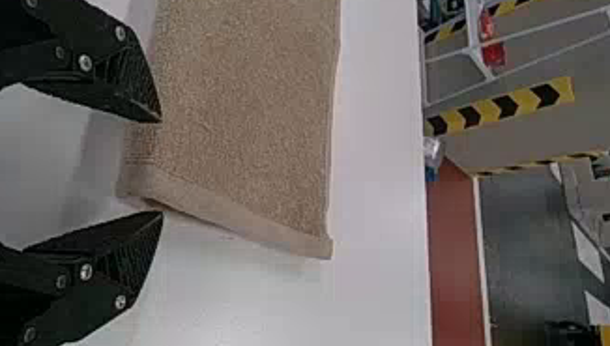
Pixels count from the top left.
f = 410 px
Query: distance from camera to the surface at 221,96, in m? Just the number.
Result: 0.263
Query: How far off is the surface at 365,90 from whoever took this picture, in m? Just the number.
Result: 0.431
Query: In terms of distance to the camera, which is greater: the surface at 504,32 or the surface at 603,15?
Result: surface at 504,32
